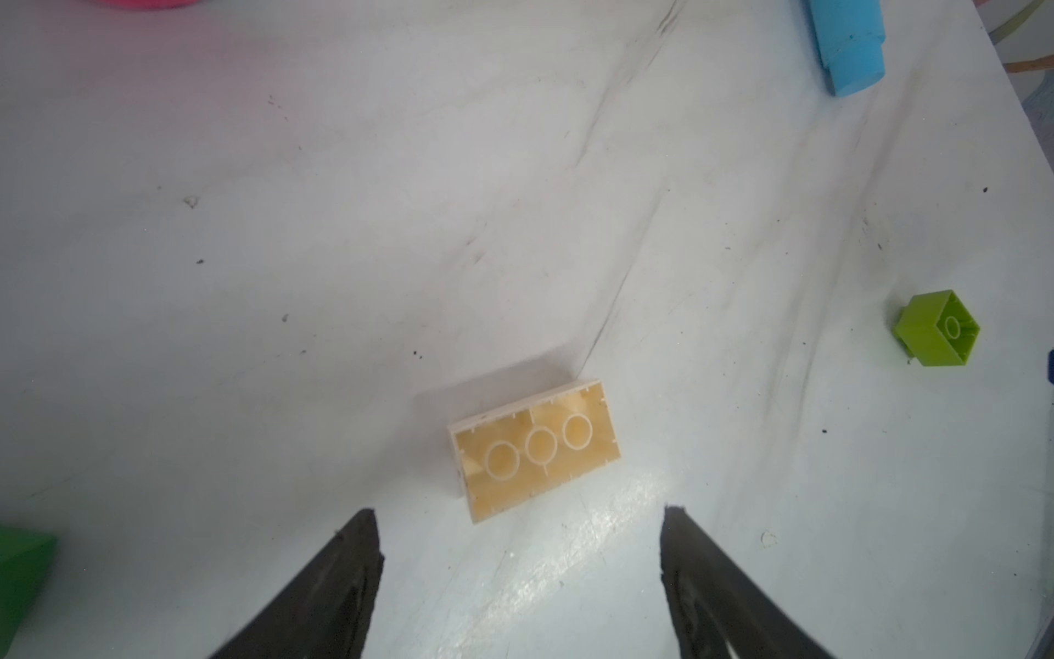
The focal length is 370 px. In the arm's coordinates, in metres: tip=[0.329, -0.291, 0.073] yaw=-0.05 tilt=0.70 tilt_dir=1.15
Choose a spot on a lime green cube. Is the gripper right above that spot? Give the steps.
Lime green cube: at (938, 330)
Spot straight below the gripper: (489, 491)
Gap right in the image ≈ 0.280 m
Gap up in the image ≈ 0.066 m
Image right, in the arm's axes = (cos(yaw), sin(yaw)) = (cos(-0.05), sin(-0.05)) = (0.999, -0.050)
Image up, in the arm's axes = (-sin(yaw), cos(yaw)) = (0.050, 0.999)
Move = gap right × image right + gap up × image up = 0.280 × (0.999, -0.050) + 0.066 × (0.050, 0.999) = (0.283, 0.052) m
Goal = tip + move = (0.329, -0.291) + (0.283, 0.052) = (0.612, -0.239) m
Length of the move = √(0.283² + 0.052²) = 0.288 m
Lined up (within 0.02 m)? 0.288 ≥ 0.02, so no
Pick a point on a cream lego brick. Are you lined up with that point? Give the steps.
Cream lego brick: at (536, 442)
Spot straight below the gripper: (489, 491)
Gap right in the image ≈ 0.018 m
Gap up in the image ≈ 0.015 m
Image right, in the arm's axes = (cos(yaw), sin(yaw)) = (cos(-0.05), sin(-0.05)) = (0.999, -0.050)
Image up, in the arm's axes = (-sin(yaw), cos(yaw)) = (0.050, 0.999)
Move = gap right × image right + gap up × image up = 0.018 × (0.999, -0.050) + 0.015 × (0.050, 0.999) = (0.019, 0.014) m
Goal = tip + move = (0.329, -0.291) + (0.019, 0.014) = (0.348, -0.277) m
Length of the move = √(0.019² + 0.014²) = 0.024 m
Lined up (within 0.02 m)? 0.024 ≥ 0.02, so no
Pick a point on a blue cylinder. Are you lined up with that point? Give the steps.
Blue cylinder: at (836, 23)
Spot straight below the gripper: (489, 491)
Gap right in the image ≈ 0.227 m
Gap up in the image ≈ 0.253 m
Image right, in the arm's axes = (cos(yaw), sin(yaw)) = (cos(-0.05), sin(-0.05)) = (0.999, -0.050)
Image up, in the arm's axes = (-sin(yaw), cos(yaw)) = (0.050, 0.999)
Move = gap right × image right + gap up × image up = 0.227 × (0.999, -0.050) + 0.253 × (0.050, 0.999) = (0.239, 0.241) m
Goal = tip + move = (0.329, -0.291) + (0.239, 0.241) = (0.568, -0.050) m
Length of the move = √(0.239² + 0.241²) = 0.339 m
Lined up (within 0.02 m)? 0.339 ≥ 0.02, so no
